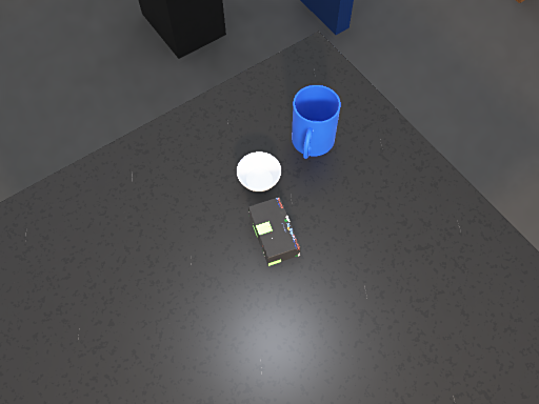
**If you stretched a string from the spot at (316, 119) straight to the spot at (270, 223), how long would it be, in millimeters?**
272 mm

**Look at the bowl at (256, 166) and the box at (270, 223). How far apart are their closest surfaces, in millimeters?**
24 mm

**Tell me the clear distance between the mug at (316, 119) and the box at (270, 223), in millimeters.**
94 mm

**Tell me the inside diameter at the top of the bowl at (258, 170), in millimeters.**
82 mm

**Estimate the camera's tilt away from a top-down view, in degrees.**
28 deg

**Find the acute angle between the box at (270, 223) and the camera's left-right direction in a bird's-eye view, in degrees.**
70 deg

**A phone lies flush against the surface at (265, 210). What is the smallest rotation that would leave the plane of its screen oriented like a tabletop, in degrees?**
0 deg

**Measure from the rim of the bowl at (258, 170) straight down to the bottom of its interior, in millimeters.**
33 mm

